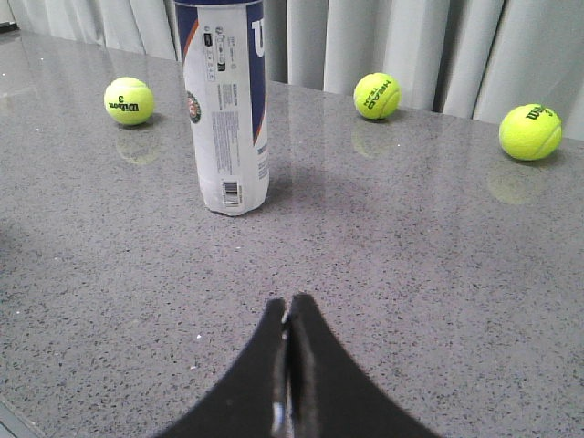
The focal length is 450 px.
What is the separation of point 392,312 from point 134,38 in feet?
2.904

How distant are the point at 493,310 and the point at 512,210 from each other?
15.6 cm

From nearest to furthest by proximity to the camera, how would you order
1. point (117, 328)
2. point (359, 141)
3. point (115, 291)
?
point (117, 328)
point (115, 291)
point (359, 141)

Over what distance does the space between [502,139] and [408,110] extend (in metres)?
0.177

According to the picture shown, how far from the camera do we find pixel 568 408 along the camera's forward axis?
0.284 m

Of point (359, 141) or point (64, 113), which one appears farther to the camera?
point (64, 113)

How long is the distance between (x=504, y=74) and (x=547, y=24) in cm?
7.5

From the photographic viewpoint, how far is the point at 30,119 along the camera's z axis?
709mm

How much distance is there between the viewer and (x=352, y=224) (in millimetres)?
453

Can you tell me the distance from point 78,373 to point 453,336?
269 mm

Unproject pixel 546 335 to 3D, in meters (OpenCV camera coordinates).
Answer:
(0.188, 0.093, 0.332)

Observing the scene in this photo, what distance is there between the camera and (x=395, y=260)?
406 millimetres

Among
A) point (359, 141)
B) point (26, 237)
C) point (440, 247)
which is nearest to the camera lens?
point (440, 247)

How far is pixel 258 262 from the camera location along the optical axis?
0.408 meters

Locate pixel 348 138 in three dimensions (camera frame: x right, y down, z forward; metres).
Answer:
(0.082, -0.097, 0.623)

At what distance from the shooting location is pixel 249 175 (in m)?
0.444

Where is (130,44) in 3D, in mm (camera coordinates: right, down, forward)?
(-350, -363, 1002)

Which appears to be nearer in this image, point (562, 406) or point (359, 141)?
point (562, 406)

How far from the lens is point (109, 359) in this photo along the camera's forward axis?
32.3cm

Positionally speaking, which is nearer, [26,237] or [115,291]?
[115,291]

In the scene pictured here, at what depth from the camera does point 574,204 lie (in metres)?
0.473

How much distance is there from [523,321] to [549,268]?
7.6cm

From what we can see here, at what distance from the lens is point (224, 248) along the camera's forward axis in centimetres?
42.5
